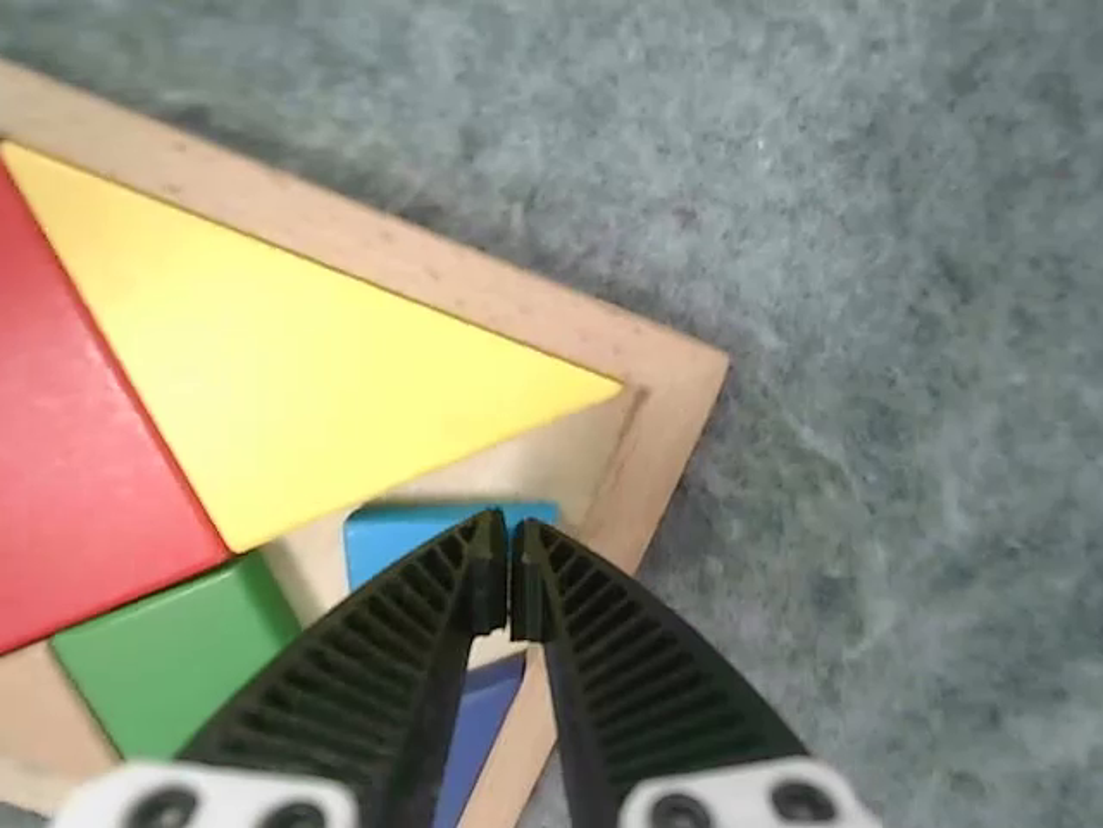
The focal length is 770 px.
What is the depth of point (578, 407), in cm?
12.7
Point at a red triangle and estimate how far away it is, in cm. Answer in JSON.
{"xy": [105, 525], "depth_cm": 12.8}
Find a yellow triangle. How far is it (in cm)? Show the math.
Pixel: (304, 388)
Edge pixels: (211, 516), (312, 262)
Size in pixels = sqrt((312 - 211)^2 + (516 - 262)^2) = 273 px
True size ≈ 4.5 cm
Distance from the camera = focal length * true size / size in pixels = 770 * 4.5 / 273 = 12.7 cm
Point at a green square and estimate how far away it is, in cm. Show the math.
Pixel: (159, 663)
Edge pixels: (91, 708), (284, 600)
Size in pixels = sqrt((284 - 91)^2 + (708 - 600)^2) = 221 px
True size ≈ 3.9 cm
Distance from the camera = focal length * true size / size in pixels = 770 * 3.9 / 221 = 13.6 cm
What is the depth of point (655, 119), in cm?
12.2
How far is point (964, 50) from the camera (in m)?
0.121
